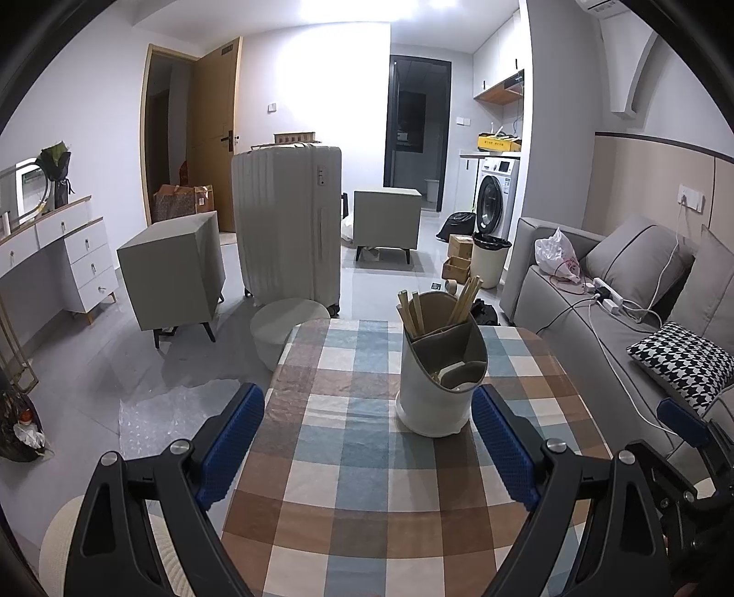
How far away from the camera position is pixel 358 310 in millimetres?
1360

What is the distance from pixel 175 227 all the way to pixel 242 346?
22.17 inches

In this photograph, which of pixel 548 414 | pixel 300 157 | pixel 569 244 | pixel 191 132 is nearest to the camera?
pixel 548 414

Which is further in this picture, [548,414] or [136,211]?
[136,211]

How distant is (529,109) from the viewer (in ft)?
3.785

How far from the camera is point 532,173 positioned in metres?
1.342

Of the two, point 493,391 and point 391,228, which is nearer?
point 493,391

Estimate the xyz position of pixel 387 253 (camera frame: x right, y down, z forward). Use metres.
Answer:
(0.154, -0.442, 2.038)

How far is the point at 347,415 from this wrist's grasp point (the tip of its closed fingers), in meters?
0.299

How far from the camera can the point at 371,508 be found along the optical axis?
27.9cm

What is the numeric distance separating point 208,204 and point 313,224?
1748 mm

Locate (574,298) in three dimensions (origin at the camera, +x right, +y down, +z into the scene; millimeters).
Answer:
(729, -55, 796)

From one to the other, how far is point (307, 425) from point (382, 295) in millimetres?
1146

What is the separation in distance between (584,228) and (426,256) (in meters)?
1.205

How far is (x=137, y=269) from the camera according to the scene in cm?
78.6

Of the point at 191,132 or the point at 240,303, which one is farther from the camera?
the point at 191,132

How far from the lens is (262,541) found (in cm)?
22.5

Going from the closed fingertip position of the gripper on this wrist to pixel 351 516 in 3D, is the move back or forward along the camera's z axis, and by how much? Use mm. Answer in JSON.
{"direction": "forward", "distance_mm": 138}

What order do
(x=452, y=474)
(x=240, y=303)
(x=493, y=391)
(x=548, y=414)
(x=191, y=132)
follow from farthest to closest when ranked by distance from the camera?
1. (x=191, y=132)
2. (x=240, y=303)
3. (x=548, y=414)
4. (x=452, y=474)
5. (x=493, y=391)

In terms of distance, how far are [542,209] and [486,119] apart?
2103 mm

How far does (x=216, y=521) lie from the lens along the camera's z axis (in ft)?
1.556

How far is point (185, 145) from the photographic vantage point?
230.4cm

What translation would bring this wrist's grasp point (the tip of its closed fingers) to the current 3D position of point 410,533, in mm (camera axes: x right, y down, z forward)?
(50, 216, 119)

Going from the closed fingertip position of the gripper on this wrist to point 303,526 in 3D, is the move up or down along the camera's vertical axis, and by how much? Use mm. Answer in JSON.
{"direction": "down", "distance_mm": 208}

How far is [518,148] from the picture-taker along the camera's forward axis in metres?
1.615

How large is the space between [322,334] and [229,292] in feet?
3.620

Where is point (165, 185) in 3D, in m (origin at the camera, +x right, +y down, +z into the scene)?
(-1.823, -1.163, 1.900)
